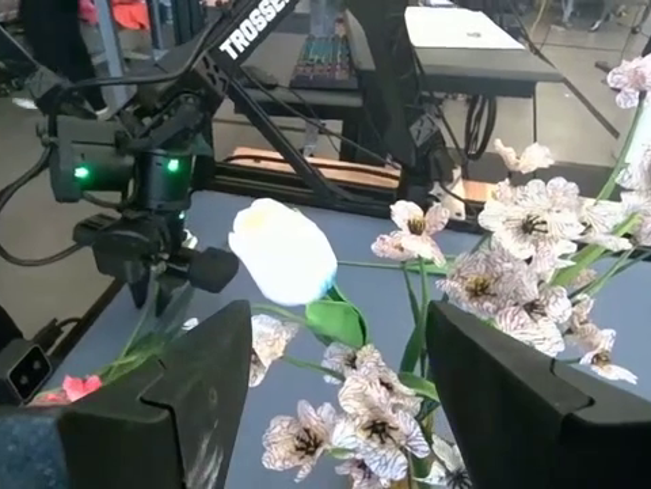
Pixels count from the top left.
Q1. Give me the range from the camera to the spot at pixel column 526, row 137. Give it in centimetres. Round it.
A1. 322

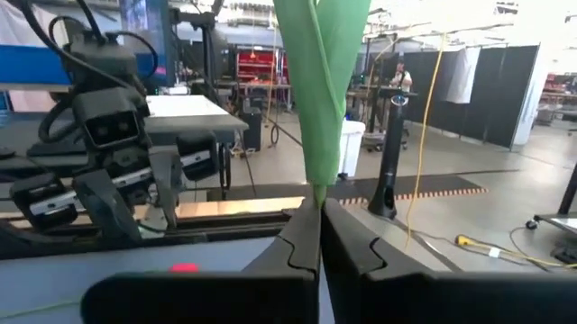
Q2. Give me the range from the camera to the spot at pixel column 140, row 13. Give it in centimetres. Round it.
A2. 91

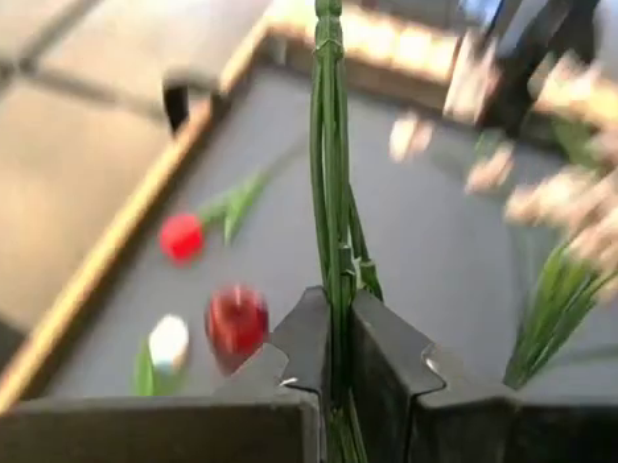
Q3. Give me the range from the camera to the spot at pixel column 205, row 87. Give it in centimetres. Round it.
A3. 57

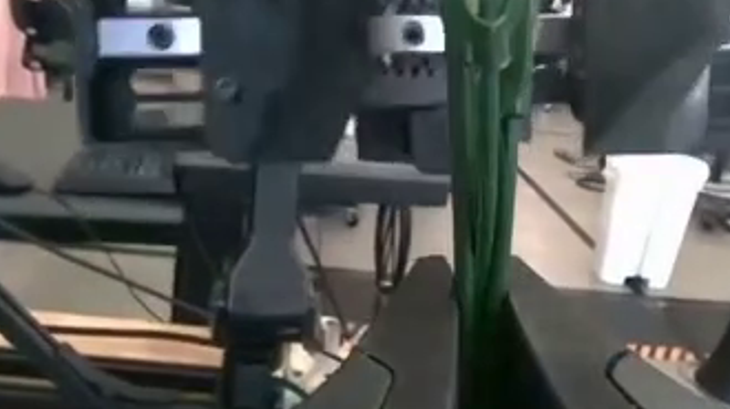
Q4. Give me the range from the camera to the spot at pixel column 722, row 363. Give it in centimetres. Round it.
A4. 270

